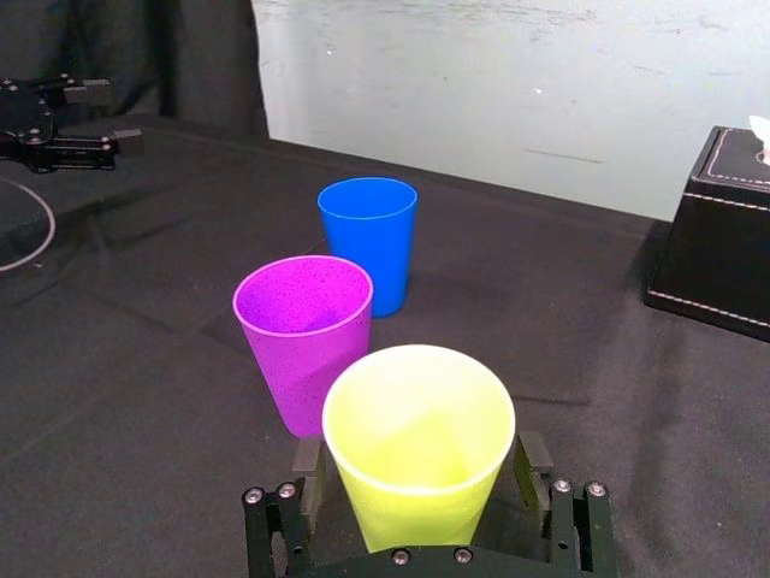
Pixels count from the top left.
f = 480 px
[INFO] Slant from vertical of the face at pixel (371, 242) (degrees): 7
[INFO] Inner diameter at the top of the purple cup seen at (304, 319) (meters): 0.061
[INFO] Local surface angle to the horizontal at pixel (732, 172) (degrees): 1
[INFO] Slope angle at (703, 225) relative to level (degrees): 88
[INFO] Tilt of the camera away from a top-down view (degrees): 55
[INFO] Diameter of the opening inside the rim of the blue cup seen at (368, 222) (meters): 0.060
